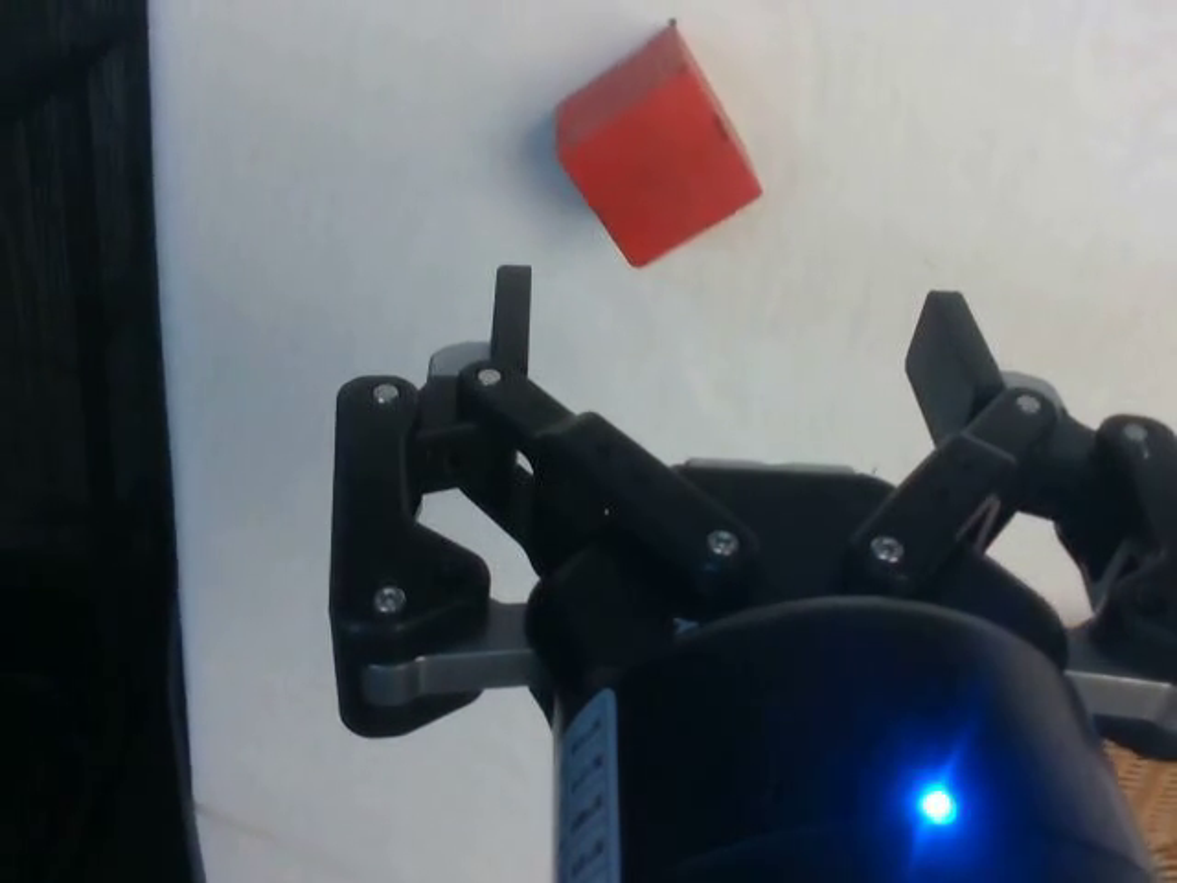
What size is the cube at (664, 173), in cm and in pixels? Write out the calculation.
Actual size: about 6.5 cm
Opposite edges: (605, 72), (699, 232)
Apparent size = sqrt((699 - 605)^2 + (232 - 72)^2) = 186 px
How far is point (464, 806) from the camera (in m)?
0.597
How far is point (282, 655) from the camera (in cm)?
53.4
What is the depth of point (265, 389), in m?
0.453
